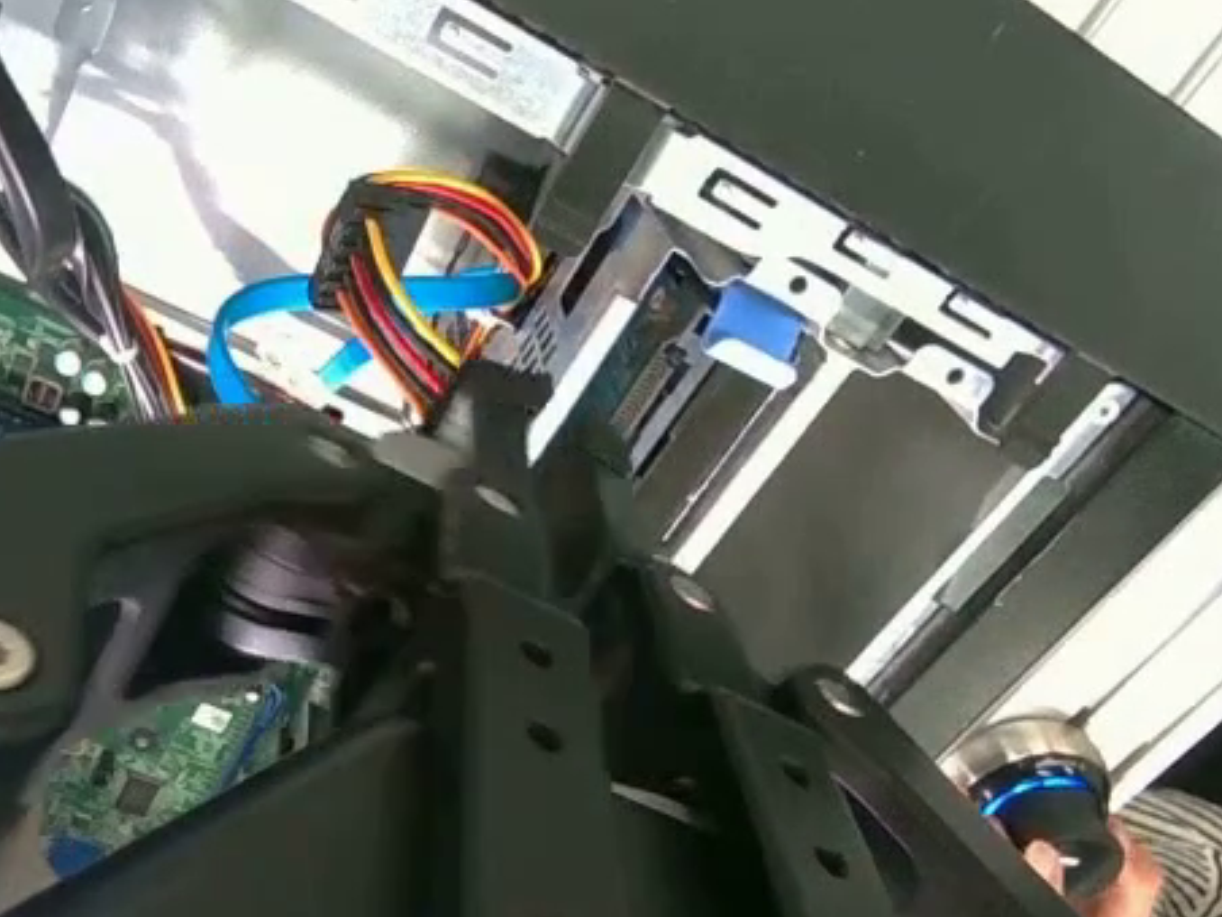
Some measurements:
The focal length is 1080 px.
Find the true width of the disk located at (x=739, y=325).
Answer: 0.7 in
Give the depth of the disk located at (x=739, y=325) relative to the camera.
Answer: 7.3 in
